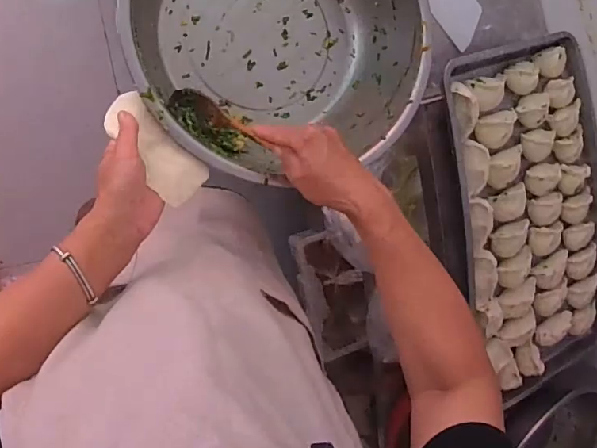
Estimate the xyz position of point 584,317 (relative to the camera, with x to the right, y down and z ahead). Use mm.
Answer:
(597, 210, 876)

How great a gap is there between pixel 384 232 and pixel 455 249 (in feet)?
1.27

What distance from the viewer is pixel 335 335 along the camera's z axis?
51.63 inches

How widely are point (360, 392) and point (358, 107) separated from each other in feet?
3.49

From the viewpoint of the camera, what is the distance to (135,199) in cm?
42.0

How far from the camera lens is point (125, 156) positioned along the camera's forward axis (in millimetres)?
424

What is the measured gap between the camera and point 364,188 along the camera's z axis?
461 mm

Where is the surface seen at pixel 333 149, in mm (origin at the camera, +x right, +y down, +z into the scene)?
(35, -72, 482)

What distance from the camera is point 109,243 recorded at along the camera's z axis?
40.2 cm

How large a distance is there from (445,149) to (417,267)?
1.210 ft

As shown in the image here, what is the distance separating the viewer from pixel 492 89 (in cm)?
70.5

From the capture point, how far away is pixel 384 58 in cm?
65.5

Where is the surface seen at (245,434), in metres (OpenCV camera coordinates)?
(-0.019, 0.097, 0.211)

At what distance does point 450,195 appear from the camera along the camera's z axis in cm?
76.4

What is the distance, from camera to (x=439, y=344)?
409 mm
